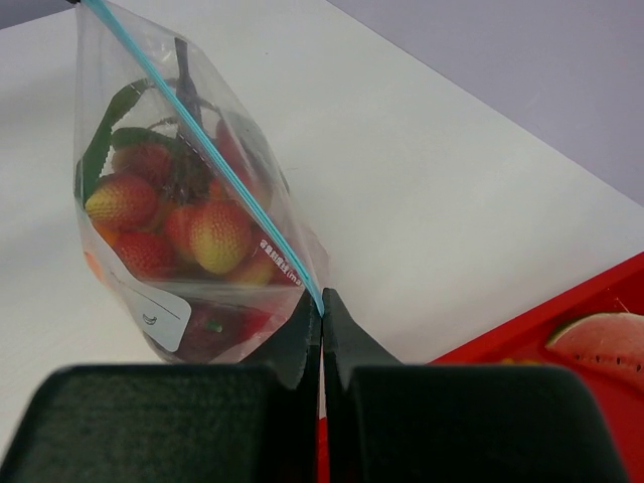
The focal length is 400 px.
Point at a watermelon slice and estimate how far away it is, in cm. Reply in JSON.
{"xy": [602, 342], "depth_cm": 36.4}
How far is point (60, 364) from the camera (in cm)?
33.7
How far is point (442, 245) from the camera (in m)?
0.44
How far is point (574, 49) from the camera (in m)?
0.46
